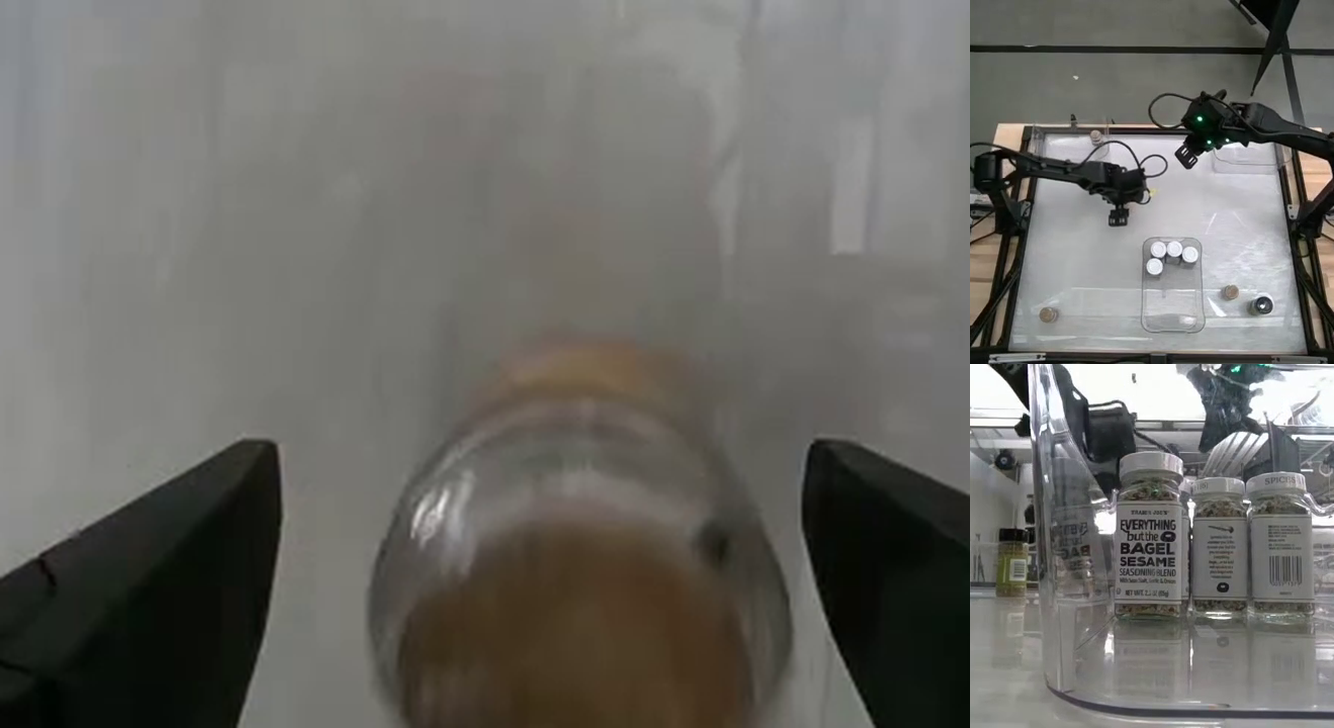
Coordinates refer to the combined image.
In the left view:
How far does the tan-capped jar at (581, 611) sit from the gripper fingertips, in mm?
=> Roughly 26 mm
